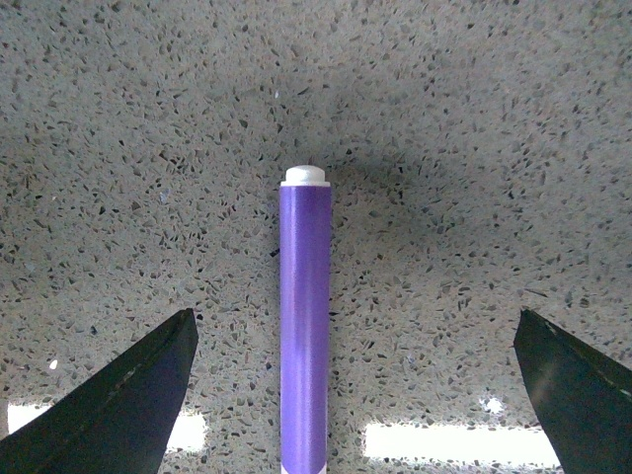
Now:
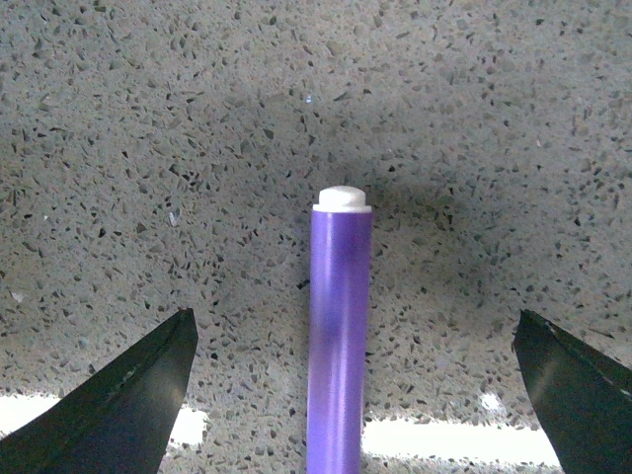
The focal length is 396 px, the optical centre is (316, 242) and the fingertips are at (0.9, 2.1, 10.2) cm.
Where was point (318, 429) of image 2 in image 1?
[289, 392]
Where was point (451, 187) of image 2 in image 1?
[401, 166]
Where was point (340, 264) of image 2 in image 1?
[304, 235]
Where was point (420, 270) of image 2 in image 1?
[376, 239]
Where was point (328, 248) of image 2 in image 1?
[293, 219]
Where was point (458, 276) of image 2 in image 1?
[410, 244]
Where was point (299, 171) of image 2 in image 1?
[270, 155]
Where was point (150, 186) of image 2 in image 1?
[143, 169]
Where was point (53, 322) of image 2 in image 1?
[60, 289]
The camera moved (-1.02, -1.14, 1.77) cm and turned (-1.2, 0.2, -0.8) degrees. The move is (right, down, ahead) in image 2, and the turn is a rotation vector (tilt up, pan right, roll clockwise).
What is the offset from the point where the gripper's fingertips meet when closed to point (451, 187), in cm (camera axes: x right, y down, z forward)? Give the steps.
Same point in image 1: (401, 166)
Lens distortion: small
Without the rotation = (401, 166) rotated by (1.2, -0.2, 0.8) degrees = (401, 159)
Disparity in x = 401 - 451 = -50 px
Pixels from centre = 401 - 316 = 85 px
Depth = (focal length · move right - pixels from centre · move ahead) / disparity = (396 · (-1.02) - 85 · 1.77) / (-50) = (-403.92 - 150.45) / (-50) = -554.37 / (-50) = 11.1 cm
Right of the camera = (x - centre x) · depth / focal length = (451 - 316) · 11.1 / 396 = 3.8 cm
Down from the camera = (y - centre y) · depth / focal length = (187 - 242) · 11.1 / 396 = -1.5 cm
From the fingertips = (right, down, depth) - fingertips = (3.8, -1.5, 11.1) - (0.9, 2.1, 10.2) = (2.9, -3.6, 0.9) cm
If I closed now, would that point be between the fingertips? no
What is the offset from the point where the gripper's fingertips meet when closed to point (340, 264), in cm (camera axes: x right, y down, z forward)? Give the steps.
Same point in image 1: (304, 235)
Lens distortion: small
Without the rotation = (304, 235) rotated by (1.2, -0.2, 0.8) degrees = (303, 227)
Disparity in x = 303 - 340 = -37 px
Pixels from centre = 303 - 316 = -13 px
Depth = (focal length · move right - pixels from centre · move ahead) / disparity = (396 · (-1.02) - (-13) · 1.77) / (-37) = (-403.92 - (-23.01)) / (-37) = -380.91 / (-37) = 10.3 cm
Right of the camera = (x - centre x) · depth / focal length = (340 - 316) · 10.3 / 396 = 0.6 cm
Down from the camera = (y - centre y) · depth / focal length = (264 - 242) · 10.3 / 396 = 0.6 cm
From the fingertips = (right, down, depth) - fingertips = (0.6, 0.6, 10.3) - (0.9, 2.1, 10.2) = (-0.3, -1.5, 0.1) cm
If I closed now, would that point be between the fingertips? maybe
